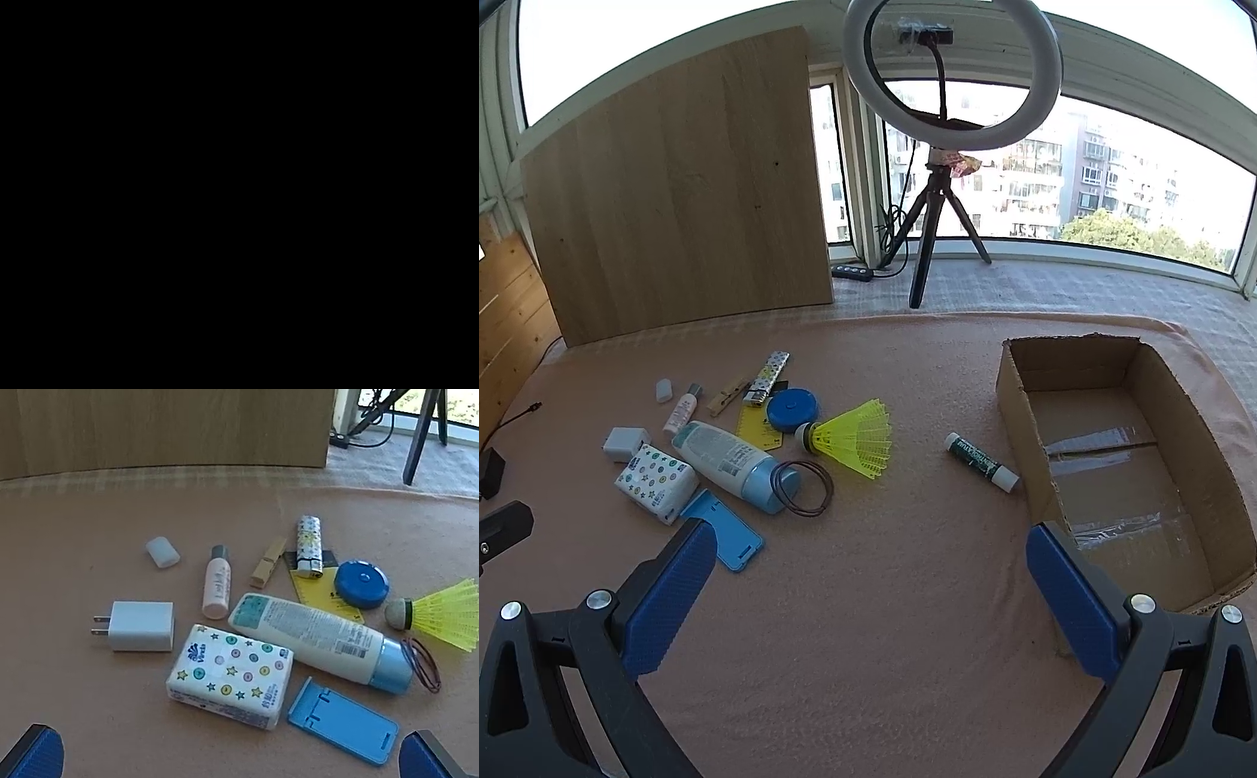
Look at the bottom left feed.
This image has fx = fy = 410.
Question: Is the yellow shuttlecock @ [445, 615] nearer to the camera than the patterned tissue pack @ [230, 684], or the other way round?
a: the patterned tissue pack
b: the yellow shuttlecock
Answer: a

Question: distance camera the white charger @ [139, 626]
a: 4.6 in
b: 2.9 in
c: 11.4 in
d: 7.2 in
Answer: c

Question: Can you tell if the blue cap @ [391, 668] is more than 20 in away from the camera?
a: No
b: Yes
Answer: a

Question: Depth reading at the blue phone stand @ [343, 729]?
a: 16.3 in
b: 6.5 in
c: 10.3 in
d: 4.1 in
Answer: c

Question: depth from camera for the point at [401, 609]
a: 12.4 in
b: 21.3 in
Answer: a

